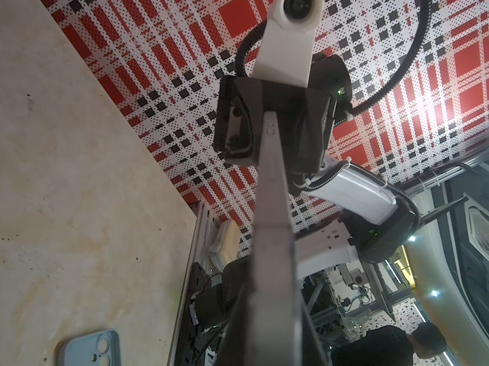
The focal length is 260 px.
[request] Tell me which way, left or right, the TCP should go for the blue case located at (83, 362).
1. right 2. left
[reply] 2. left
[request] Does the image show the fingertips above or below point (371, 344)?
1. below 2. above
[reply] 2. above
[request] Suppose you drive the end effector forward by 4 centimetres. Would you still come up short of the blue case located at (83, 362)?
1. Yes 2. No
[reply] 1. Yes
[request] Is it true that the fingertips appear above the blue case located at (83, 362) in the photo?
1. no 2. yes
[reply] 2. yes
